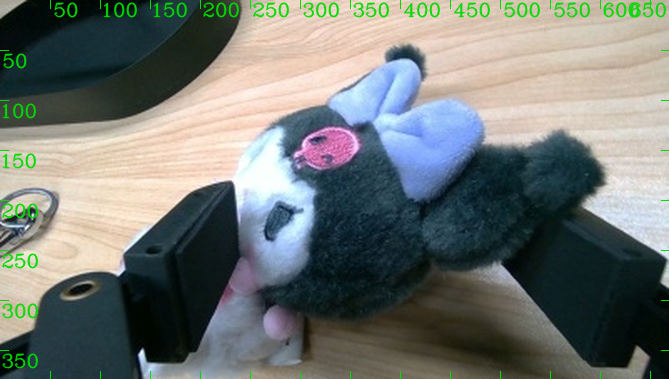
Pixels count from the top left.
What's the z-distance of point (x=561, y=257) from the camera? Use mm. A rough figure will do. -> 73
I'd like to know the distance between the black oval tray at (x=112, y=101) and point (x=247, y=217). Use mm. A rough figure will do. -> 198
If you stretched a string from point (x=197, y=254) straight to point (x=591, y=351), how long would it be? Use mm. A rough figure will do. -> 77
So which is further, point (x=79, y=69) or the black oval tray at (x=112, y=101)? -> point (x=79, y=69)
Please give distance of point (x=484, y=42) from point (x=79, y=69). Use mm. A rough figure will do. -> 325
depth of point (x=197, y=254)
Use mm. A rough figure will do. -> 72
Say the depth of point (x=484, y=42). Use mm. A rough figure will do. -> 172
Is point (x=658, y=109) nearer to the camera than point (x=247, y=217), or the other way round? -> point (x=247, y=217)
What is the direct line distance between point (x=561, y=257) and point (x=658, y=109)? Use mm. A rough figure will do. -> 98
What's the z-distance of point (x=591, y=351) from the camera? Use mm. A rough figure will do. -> 66
